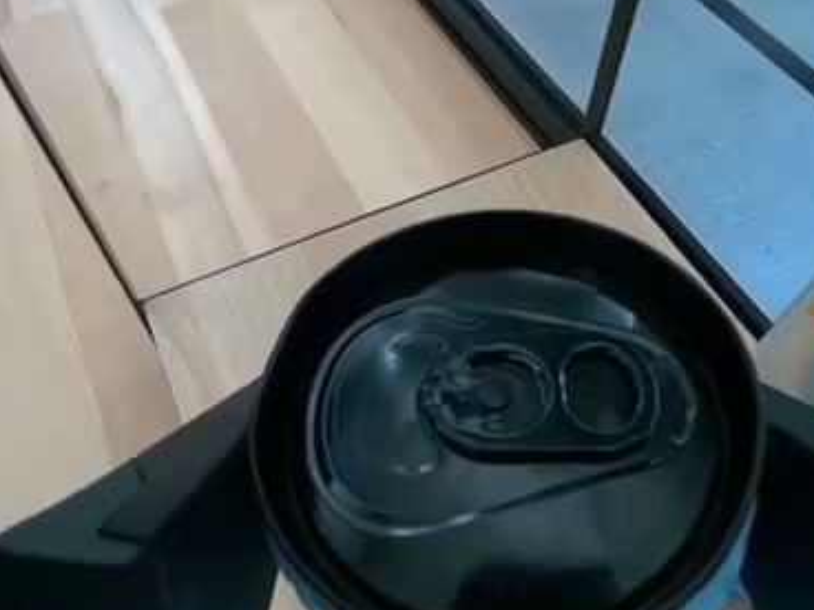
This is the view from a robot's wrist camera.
Is the gap between the fingertips and the can at column 505, row 434 smaller than 0.01 meters? Reply YES or NO.

NO

